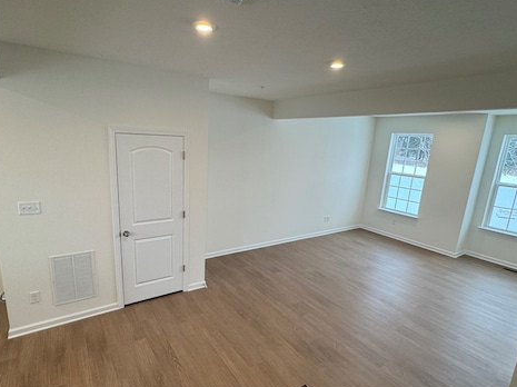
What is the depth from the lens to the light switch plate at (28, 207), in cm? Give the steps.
Opposite edges: (17, 208), (41, 207)
Physical size across the line of sight: about 21.9 cm
Size in pixels = sqrt((41 - 17)^2 + (208 - 207)^2) = 24 px
Focal length: about 280 px
Depth = focal length * physical size / size in pixels = 280 * 21.9 / 24 = 255.5 cm
